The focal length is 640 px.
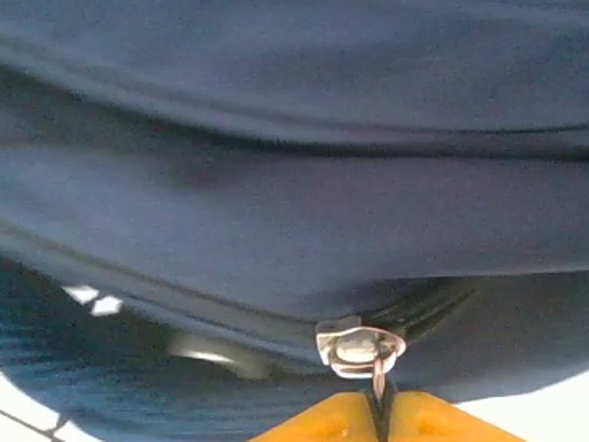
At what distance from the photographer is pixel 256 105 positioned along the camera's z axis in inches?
5.92

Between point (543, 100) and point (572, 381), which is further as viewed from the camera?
point (572, 381)

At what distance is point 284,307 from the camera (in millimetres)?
148

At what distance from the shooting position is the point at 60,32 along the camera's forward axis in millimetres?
161

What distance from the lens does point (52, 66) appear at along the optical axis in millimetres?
164

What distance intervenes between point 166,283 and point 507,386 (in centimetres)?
8.7

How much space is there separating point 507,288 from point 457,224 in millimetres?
25

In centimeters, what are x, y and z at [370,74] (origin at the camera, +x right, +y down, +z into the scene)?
(1.8, -3.4, 14.5)

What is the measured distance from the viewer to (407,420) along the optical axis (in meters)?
0.080

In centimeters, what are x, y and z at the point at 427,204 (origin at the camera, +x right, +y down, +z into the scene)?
(3.0, -0.4, 14.1)

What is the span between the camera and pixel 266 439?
0.078m

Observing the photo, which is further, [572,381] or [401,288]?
[572,381]

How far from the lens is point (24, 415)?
0.231 m

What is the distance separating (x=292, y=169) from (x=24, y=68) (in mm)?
75

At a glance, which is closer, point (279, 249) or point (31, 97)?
point (279, 249)

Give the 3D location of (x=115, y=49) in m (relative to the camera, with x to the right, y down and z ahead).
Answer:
(-0.043, -0.042, 0.157)

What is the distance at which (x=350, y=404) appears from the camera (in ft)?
0.280

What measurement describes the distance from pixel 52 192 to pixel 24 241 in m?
0.017

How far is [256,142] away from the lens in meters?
0.153

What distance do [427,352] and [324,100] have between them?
64mm
